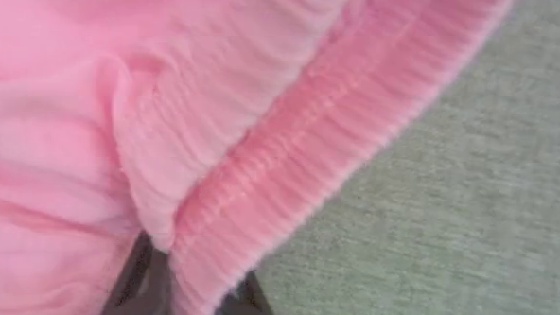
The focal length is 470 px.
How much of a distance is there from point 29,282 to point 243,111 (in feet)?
0.184

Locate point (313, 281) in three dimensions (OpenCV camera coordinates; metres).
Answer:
(0.007, 0.026, 0.100)

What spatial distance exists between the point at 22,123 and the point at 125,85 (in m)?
0.022

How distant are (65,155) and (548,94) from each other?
0.099 m

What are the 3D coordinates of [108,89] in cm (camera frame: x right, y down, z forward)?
(-3.4, -1.4, 9.2)

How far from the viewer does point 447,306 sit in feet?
0.342

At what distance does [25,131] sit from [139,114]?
0.024m

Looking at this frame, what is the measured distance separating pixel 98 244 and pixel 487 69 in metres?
0.087

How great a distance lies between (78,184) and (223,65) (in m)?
0.037

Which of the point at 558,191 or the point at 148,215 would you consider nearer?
the point at 148,215

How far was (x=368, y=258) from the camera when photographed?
0.334 feet

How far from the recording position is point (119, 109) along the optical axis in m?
0.091

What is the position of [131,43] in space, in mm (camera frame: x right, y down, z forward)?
(-30, -23, 94)

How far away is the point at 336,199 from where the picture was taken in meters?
0.101

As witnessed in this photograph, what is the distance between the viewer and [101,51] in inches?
3.65

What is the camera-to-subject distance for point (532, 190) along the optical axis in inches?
4.27

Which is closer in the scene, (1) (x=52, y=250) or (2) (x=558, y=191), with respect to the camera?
(1) (x=52, y=250)

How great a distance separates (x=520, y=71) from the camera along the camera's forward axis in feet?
0.360

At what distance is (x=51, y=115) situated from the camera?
0.089 meters

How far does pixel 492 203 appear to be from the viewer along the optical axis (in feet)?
0.351
